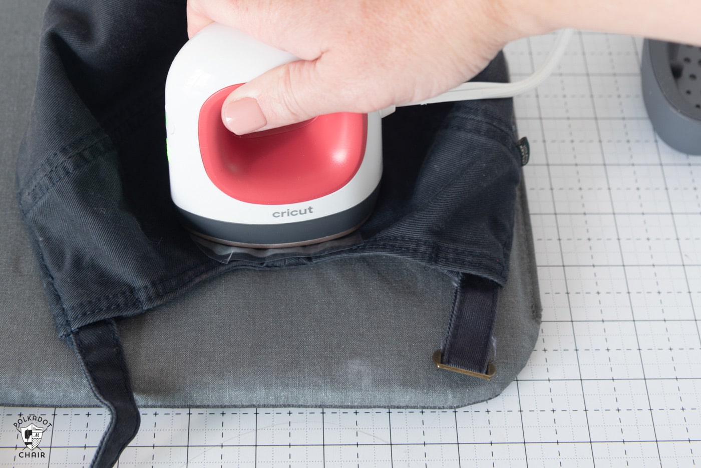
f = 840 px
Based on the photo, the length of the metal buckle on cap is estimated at 2.5 cm.
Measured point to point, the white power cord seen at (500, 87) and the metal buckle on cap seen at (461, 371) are 11.8 cm apart.
